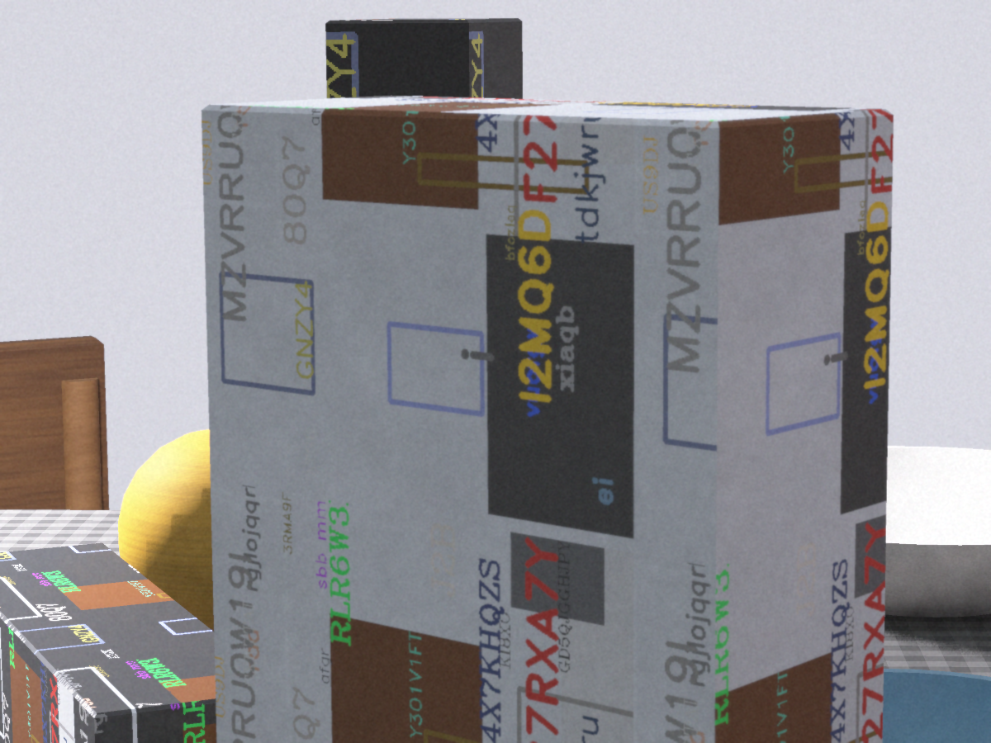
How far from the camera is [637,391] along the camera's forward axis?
0.31 meters

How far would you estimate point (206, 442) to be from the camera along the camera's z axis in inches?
27.79

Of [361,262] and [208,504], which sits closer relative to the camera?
[361,262]

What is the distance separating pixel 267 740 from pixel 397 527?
44 millimetres

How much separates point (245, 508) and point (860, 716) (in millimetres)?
93

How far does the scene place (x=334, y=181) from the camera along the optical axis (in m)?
0.34

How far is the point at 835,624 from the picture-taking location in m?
0.32

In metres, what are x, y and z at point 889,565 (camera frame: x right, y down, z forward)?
(0.114, 0.056, 0.705)

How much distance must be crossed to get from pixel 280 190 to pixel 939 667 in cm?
39.3

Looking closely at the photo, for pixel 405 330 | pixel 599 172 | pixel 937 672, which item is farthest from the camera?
pixel 937 672

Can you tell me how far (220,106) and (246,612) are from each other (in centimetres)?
7.4

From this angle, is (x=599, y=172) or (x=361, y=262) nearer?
(x=599, y=172)

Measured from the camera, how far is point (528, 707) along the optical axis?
324 millimetres

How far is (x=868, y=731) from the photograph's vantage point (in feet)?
1.09

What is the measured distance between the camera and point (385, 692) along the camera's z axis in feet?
1.12

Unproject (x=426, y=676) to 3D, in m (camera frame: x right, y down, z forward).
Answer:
(-0.010, 0.042, 0.336)

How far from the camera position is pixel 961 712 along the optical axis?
558mm

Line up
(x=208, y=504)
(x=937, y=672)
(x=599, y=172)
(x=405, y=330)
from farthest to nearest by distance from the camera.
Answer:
(x=208, y=504), (x=937, y=672), (x=405, y=330), (x=599, y=172)

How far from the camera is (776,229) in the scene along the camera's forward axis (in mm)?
305

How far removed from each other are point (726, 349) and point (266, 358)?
3.11 inches

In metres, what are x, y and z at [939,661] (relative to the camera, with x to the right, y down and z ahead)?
(0.126, 0.083, 0.693)

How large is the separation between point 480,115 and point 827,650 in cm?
8.4
